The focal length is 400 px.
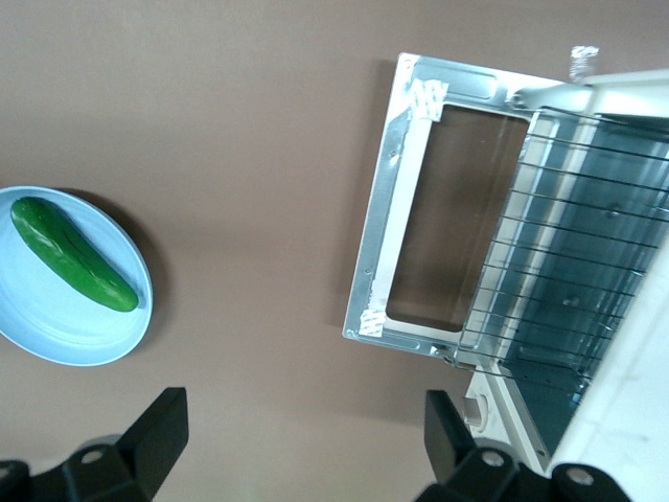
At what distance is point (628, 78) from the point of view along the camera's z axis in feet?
0.913

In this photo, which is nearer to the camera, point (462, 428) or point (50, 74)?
point (462, 428)

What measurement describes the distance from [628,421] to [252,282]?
366mm

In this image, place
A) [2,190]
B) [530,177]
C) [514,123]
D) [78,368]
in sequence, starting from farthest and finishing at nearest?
[78,368]
[2,190]
[514,123]
[530,177]

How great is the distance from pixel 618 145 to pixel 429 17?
0.198 meters

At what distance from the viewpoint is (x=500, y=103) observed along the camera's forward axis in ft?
1.141

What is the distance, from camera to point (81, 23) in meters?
0.382

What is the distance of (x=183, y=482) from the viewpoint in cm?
60.4

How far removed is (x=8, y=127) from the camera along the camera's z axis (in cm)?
42.2

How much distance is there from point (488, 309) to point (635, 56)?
0.876 ft

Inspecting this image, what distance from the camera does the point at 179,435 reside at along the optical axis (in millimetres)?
132

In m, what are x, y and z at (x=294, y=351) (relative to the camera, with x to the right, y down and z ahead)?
(-0.056, 0.125, 0.504)

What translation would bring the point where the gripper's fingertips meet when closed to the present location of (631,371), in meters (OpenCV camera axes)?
(0.185, 0.019, 0.084)

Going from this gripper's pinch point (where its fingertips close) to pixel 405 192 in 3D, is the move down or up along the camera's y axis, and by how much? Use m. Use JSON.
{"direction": "up", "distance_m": 0.109}

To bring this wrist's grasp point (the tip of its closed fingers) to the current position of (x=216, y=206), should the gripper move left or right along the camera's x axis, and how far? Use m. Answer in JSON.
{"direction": "left", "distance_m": 0.124}

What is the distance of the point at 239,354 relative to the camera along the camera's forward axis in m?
0.510

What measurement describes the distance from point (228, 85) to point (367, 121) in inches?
5.56

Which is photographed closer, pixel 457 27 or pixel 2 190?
pixel 457 27

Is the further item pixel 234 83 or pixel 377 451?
pixel 377 451

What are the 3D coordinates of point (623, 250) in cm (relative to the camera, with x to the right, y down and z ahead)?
(26.9, -0.1, 37.7)

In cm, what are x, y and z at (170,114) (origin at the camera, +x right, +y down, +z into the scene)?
(-17.1, -13.9, 40.7)

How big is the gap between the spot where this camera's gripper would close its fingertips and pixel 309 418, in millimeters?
424

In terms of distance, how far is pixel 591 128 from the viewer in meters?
0.330

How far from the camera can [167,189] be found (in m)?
0.436

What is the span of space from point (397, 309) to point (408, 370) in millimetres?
89

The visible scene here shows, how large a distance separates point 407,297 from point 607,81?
275 millimetres

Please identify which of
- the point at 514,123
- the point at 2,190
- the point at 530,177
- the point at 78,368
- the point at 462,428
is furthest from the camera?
the point at 78,368
